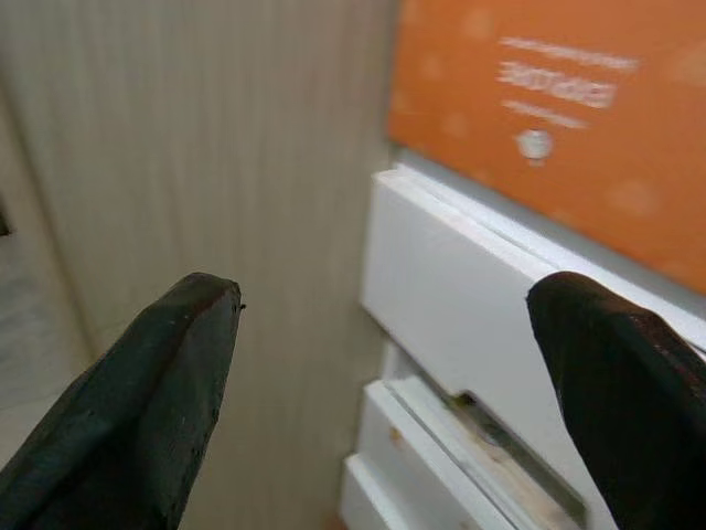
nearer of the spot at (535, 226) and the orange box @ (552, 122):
The orange box @ (552, 122).
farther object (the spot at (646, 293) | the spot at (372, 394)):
The spot at (372, 394).
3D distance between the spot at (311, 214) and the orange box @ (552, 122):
19 centimeters.
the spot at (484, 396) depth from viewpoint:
34 centimeters.
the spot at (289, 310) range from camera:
41 centimeters.
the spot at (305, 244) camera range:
38 centimeters.
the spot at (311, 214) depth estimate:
37 centimeters.
